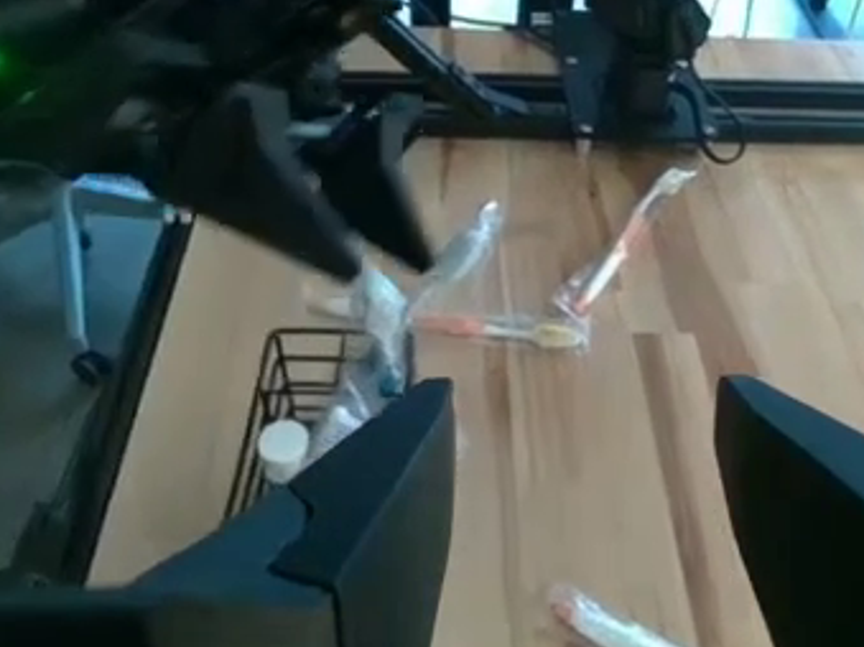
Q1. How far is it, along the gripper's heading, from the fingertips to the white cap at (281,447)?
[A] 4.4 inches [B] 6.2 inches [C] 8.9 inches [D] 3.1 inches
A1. C

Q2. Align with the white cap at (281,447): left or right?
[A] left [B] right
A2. A

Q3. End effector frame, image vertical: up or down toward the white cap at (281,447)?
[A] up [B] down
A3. B

